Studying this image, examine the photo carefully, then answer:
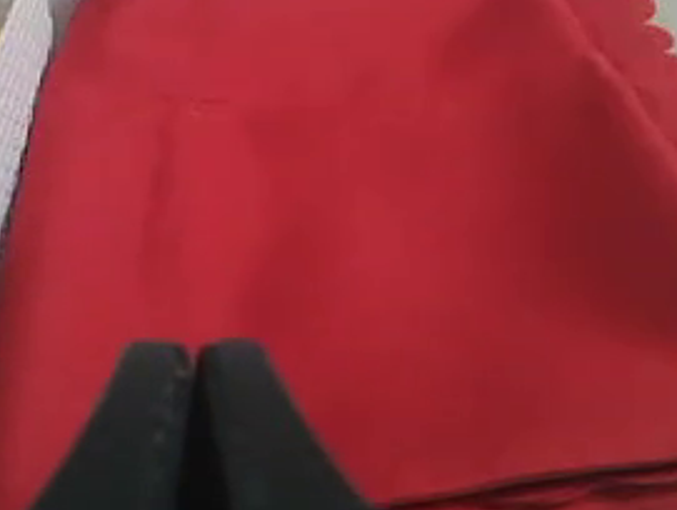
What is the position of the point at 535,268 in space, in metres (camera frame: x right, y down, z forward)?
(0.073, 0.004, 0.481)

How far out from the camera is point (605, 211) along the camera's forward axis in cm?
49.8

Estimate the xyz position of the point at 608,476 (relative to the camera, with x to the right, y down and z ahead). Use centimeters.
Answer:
(7.7, 6.3, 38.7)

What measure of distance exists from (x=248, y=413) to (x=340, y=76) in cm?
52.4

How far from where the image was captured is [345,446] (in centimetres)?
40.9

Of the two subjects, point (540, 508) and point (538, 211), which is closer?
point (540, 508)

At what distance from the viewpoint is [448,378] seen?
1.421 feet

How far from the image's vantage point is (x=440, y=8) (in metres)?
0.65

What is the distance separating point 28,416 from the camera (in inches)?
16.24

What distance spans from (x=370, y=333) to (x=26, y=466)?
13.3cm

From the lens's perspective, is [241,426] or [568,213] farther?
[568,213]

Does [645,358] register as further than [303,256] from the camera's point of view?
No

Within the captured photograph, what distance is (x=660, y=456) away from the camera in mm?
383

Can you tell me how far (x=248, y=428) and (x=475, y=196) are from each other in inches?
17.11

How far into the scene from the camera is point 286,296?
1.581ft

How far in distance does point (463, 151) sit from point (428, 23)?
0.378ft

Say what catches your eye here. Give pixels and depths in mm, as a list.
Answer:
- red cloth (440, 216): 518 mm

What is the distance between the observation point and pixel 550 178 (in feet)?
1.73
